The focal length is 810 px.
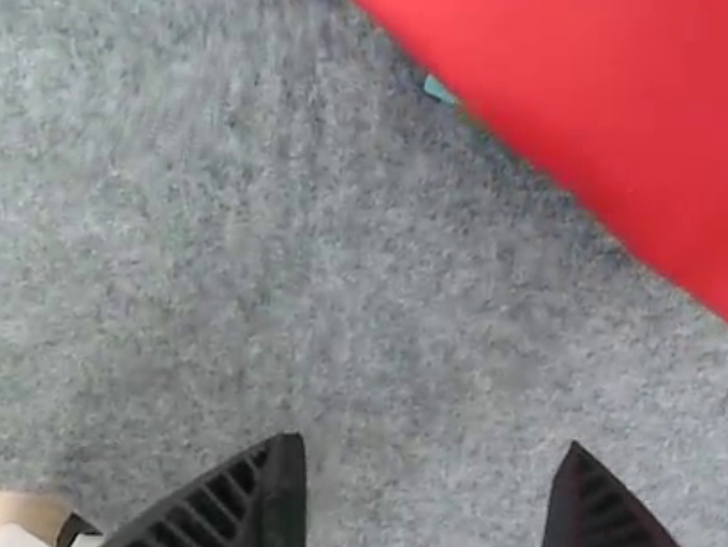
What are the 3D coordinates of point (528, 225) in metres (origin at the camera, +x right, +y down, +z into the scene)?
(0.043, -0.012, 0.212)

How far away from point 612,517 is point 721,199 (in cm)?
7.1

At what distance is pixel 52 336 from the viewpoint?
208 mm

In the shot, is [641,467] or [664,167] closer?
[664,167]

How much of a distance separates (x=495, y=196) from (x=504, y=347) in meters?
0.041

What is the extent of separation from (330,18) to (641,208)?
8.6cm

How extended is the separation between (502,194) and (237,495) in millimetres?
121

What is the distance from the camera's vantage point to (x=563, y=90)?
154 millimetres

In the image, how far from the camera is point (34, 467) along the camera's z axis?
0.217 m

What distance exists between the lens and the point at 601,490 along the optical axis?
11.1cm

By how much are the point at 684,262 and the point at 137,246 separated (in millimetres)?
128

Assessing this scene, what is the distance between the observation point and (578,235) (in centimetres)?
21.4

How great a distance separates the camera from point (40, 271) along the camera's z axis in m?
0.204

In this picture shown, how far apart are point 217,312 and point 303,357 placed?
2.6 cm

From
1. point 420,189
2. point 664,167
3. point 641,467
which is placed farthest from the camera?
point 641,467

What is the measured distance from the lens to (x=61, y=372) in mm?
211

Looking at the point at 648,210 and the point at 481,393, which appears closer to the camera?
the point at 648,210

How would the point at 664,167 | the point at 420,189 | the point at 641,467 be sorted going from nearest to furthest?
the point at 664,167 → the point at 420,189 → the point at 641,467

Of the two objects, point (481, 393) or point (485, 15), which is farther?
point (481, 393)

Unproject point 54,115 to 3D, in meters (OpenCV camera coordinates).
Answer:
(-0.073, -0.037, 0.195)

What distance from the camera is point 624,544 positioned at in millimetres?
100

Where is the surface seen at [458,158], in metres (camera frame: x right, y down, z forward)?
(0.024, -0.029, 0.205)

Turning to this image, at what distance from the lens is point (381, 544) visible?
0.756ft
